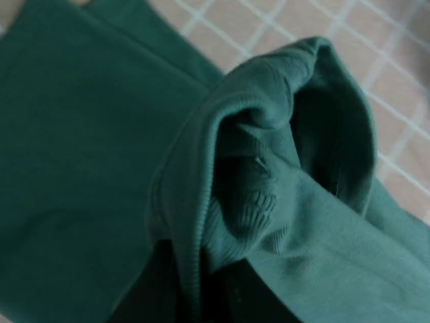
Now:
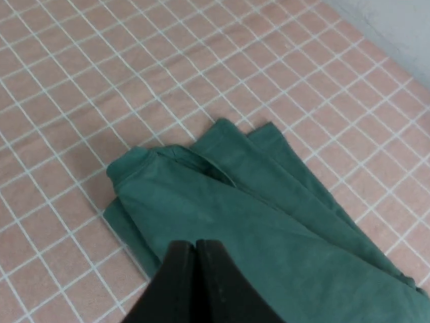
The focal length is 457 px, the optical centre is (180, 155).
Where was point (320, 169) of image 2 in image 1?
[209, 41]
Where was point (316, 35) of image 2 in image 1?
out of view
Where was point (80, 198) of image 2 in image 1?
out of view
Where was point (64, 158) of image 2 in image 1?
out of view
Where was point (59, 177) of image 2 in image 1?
out of view
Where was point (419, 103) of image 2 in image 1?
out of view
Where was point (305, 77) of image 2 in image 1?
out of view
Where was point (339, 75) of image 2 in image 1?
out of view
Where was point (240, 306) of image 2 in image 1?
on the gripper
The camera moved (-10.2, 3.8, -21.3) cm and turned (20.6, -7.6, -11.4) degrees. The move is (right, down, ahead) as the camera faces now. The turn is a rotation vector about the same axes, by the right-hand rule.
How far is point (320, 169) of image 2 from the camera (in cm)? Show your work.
Match in image 1: (209, 41)
Lens distortion: small
With the camera's turn undone = (209, 41) rotated by (-20.6, 7.6, 11.4) degrees = (275, 221)
Parallax in y = 221 - 169 = 52 px
Pixels from centre = 221 - 155 = 66 px
Depth = (focal length * move down - pixels from centre * move ahead) / parallax = (457 * 3.8 - 66 * (-21.3)) / 52 = (1736.6 - (-1405.8)) / 52 = 3142.4 / 52 = 60.4 cm
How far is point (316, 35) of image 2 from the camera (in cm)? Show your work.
Match in image 1: out of view, so can't triangulate
Depth by eye ≈ 72.9 cm
